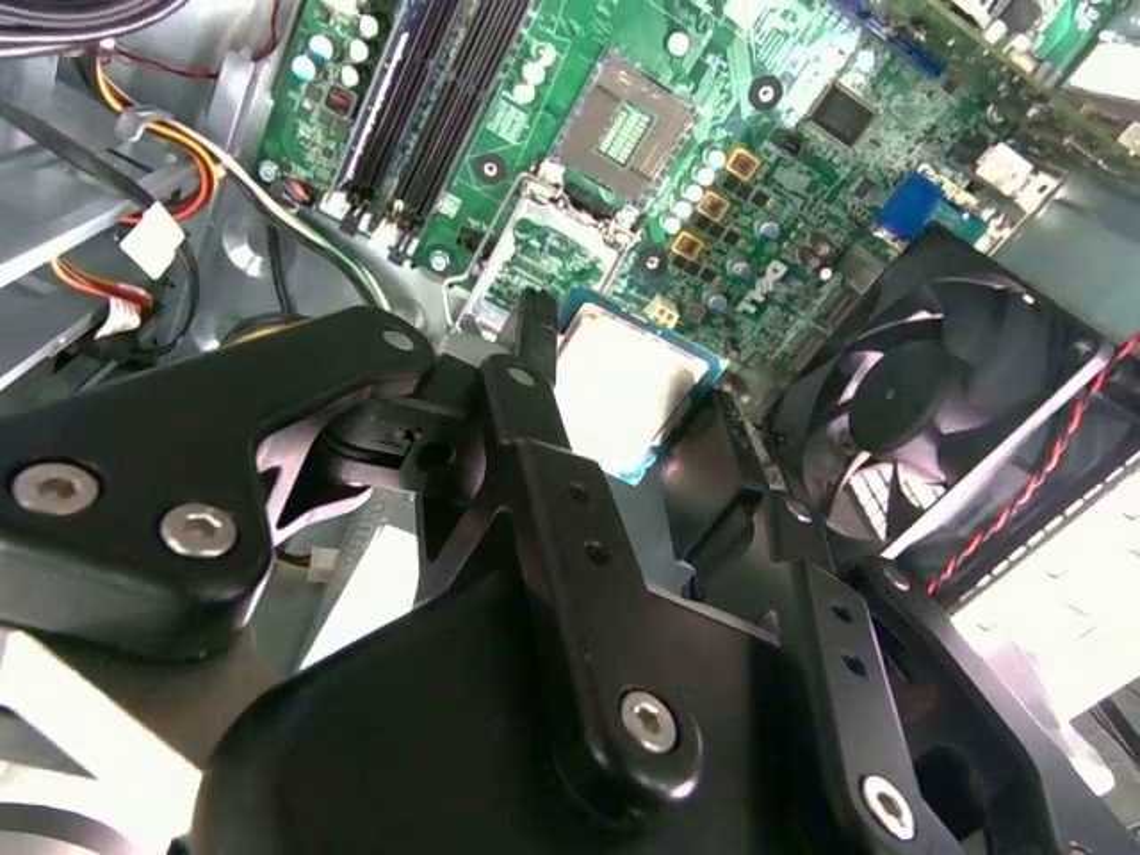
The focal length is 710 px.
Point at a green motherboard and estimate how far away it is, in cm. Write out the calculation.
Position in the image: (802, 161)
Opposite edges: (312, 187), (1051, 187)
Span in the image = 1051 - 312 = 739 px
Actual span: about 27.0 cm
Depth = focal length * actual span / span in the image = 710 * 27.0 / 739 = 25.9 cm
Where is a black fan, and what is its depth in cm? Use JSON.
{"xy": [927, 410], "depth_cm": 20.0}
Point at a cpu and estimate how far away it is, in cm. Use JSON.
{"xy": [627, 378], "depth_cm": 14.9}
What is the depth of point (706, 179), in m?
0.27
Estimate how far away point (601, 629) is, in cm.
7.0
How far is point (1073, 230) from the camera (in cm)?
22.2
